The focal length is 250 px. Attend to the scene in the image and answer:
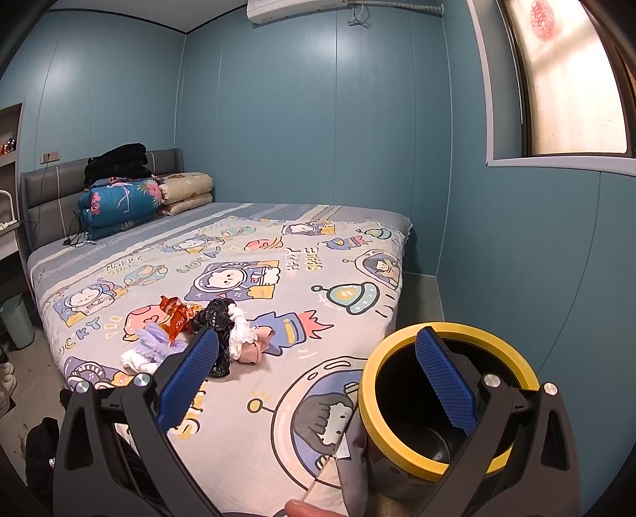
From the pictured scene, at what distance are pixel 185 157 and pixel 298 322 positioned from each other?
254.4cm

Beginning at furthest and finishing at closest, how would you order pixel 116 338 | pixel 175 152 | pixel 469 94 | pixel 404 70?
1. pixel 175 152
2. pixel 404 70
3. pixel 469 94
4. pixel 116 338

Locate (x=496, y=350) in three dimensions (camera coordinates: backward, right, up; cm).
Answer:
(-30.0, 29.2, -15.1)

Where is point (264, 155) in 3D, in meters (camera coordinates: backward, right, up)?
(-1.917, -0.450, 0.875)

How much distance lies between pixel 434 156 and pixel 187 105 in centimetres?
248.7

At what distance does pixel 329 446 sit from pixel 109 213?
170.4cm

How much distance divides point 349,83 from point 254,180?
115.1 centimetres

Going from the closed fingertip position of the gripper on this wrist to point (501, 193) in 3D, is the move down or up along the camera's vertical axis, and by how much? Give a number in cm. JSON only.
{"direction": "up", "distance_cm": 25.3}

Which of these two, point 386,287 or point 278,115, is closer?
point 386,287

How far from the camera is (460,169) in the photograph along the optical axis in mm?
1195

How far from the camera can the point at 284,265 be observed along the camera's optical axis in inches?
30.47

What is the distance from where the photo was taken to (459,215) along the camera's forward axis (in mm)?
1209

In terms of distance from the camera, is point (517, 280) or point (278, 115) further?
point (278, 115)

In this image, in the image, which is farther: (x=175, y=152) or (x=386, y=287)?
(x=175, y=152)

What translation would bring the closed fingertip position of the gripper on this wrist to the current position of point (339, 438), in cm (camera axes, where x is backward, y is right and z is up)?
(-12.4, 2.6, -19.6)

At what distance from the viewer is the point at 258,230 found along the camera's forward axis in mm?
1194

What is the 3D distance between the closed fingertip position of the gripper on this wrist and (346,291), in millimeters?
500

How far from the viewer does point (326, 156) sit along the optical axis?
1754 mm

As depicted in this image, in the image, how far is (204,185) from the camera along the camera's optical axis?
2.012 m

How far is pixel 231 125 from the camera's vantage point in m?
1.917

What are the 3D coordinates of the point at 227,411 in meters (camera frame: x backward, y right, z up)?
(-0.280, -0.128, -0.216)

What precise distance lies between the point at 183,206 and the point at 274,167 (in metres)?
0.839

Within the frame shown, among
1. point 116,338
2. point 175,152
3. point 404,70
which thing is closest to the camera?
point 116,338

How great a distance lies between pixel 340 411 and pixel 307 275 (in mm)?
448

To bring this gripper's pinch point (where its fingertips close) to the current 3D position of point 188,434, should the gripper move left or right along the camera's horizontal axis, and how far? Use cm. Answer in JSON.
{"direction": "left", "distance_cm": 17.5}

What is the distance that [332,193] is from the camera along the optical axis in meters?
1.841

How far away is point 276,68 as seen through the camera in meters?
1.597
